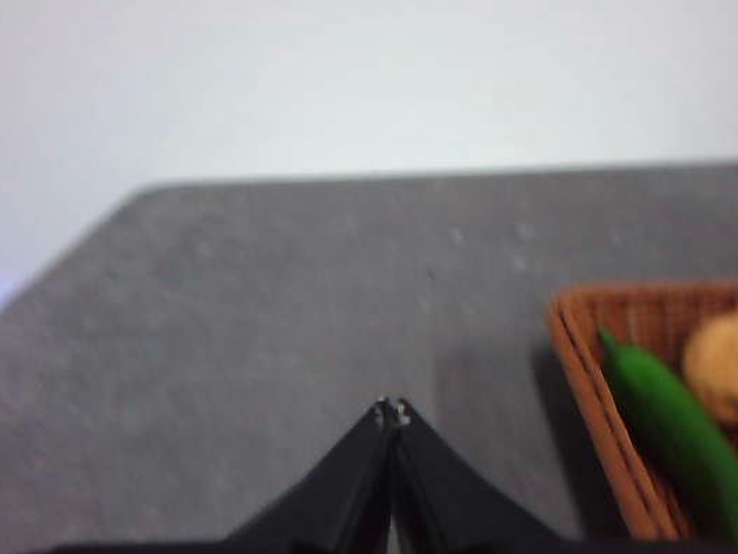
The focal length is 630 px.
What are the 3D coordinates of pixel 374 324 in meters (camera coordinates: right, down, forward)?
(0.004, 0.035, 0.459)

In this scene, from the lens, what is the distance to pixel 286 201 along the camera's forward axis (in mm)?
711

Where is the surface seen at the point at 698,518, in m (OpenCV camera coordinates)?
(0.144, 0.106, 0.272)

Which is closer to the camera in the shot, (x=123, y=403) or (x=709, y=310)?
(x=709, y=310)

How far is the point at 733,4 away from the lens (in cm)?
68.6

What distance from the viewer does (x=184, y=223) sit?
66.4 centimetres

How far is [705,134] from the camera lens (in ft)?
2.47

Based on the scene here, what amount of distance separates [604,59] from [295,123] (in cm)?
36.0

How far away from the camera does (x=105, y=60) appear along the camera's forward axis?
723mm

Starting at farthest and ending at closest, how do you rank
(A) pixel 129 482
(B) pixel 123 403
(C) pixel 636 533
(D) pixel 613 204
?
(D) pixel 613 204 → (B) pixel 123 403 → (A) pixel 129 482 → (C) pixel 636 533

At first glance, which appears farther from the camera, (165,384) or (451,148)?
(451,148)

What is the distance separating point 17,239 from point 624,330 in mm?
753

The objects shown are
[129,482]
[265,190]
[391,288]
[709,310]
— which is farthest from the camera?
[265,190]

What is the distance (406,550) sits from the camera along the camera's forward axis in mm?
106

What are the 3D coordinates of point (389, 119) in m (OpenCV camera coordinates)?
(0.025, -0.185, 0.748)

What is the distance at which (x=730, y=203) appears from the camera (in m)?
0.63

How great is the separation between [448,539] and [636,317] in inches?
12.39

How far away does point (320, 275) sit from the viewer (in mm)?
535

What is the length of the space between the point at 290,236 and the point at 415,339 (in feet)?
0.73

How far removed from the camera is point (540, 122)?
0.75 m

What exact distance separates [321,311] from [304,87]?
35.2 centimetres

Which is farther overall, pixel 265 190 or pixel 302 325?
pixel 265 190

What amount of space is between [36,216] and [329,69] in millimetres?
410
